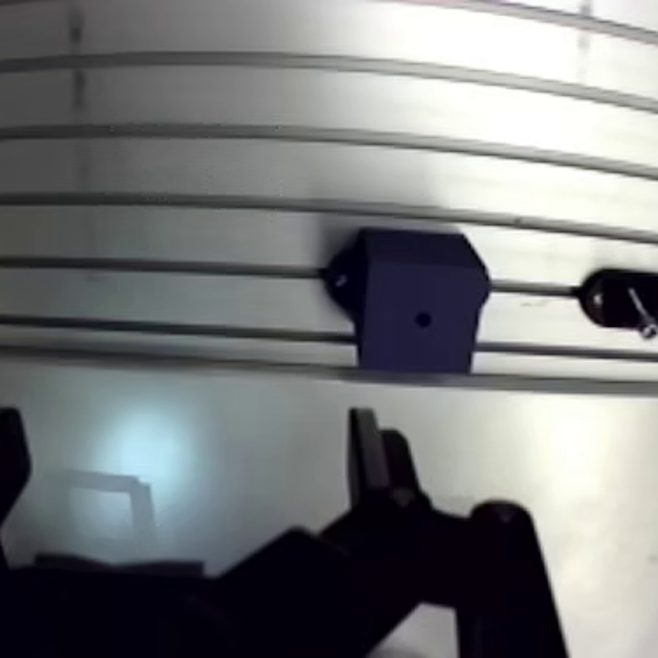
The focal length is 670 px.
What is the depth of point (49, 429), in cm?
53.3
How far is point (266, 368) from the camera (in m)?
0.51
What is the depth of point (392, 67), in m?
0.42
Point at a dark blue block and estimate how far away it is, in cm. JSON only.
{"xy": [405, 277], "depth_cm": 40.6}
